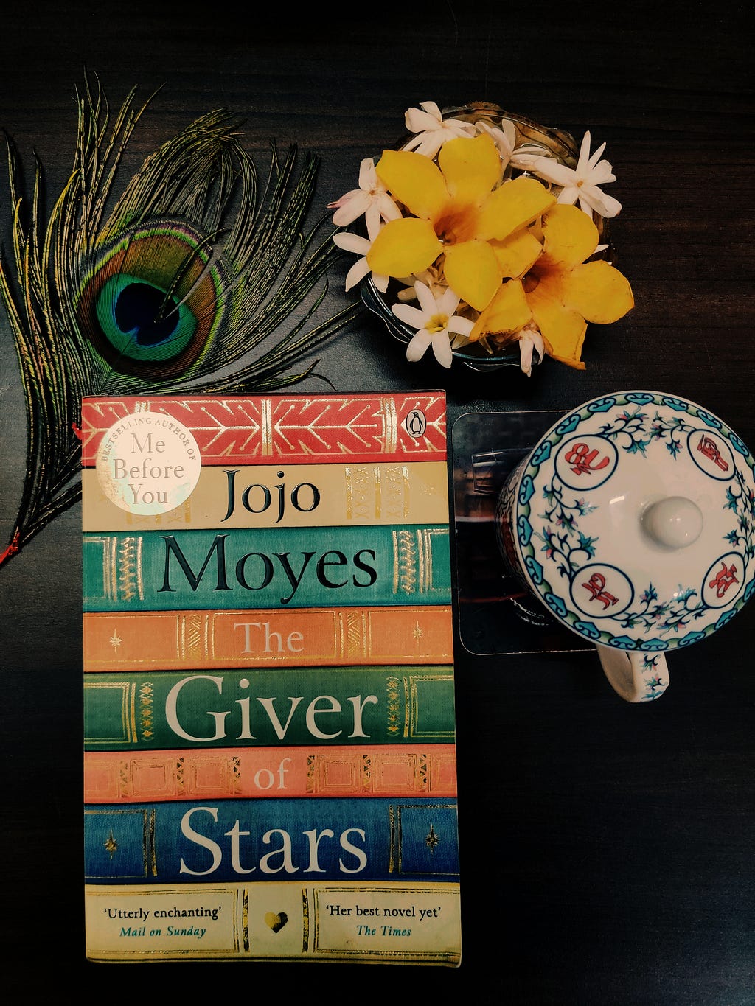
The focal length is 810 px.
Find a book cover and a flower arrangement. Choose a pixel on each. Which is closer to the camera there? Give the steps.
Book cover: pixel (267, 681), depth ≈ 29.6 cm
Flower arrangement: pixel (485, 237), depth ≈ 24.9 cm
Comparison: 24.9 < 29.6
Closer to the camera: flower arrangement
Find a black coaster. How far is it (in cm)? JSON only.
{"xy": [477, 540], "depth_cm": 29.9}
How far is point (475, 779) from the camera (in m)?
0.30
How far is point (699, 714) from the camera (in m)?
0.30
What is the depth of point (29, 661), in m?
0.29
